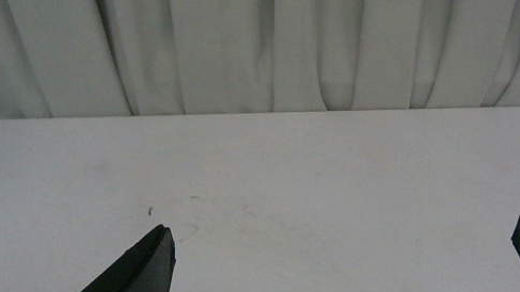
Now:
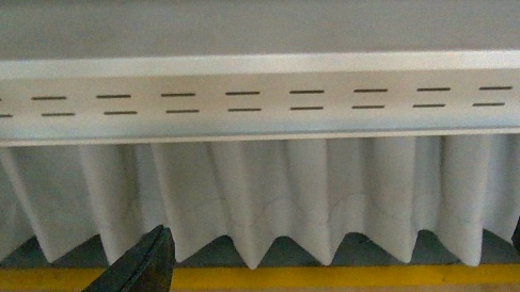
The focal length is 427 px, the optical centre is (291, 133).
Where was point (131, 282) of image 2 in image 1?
on the gripper
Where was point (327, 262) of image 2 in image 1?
hidden
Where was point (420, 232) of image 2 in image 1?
hidden
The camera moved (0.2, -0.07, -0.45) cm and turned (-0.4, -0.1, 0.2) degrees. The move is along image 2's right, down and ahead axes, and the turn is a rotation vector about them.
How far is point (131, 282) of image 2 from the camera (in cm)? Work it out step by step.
Same point in image 1: it moves with the camera, so can't triangulate
Depth: about 8.0 cm
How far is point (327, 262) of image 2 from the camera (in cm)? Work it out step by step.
Same point in image 1: hidden, so can't triangulate
Depth: about 74.2 cm
